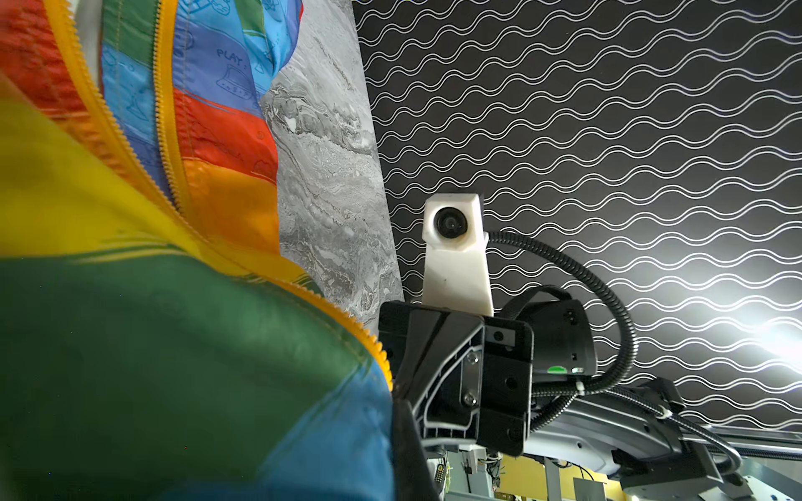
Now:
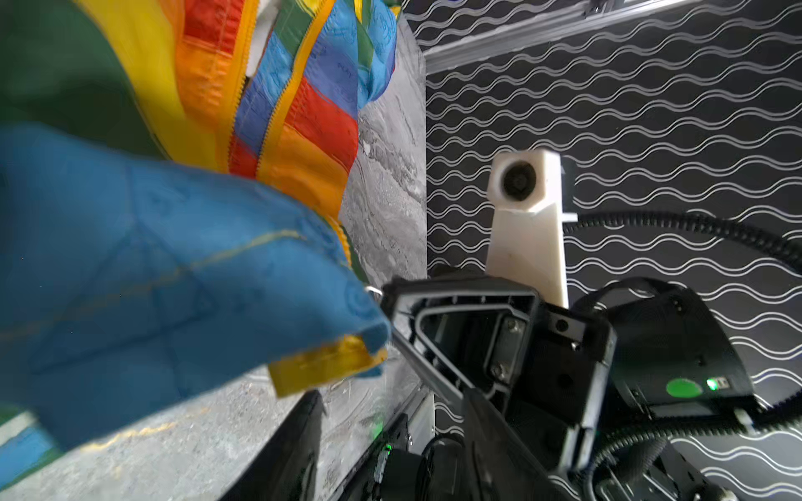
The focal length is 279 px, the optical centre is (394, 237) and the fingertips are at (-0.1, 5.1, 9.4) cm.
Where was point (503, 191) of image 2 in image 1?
[437, 232]
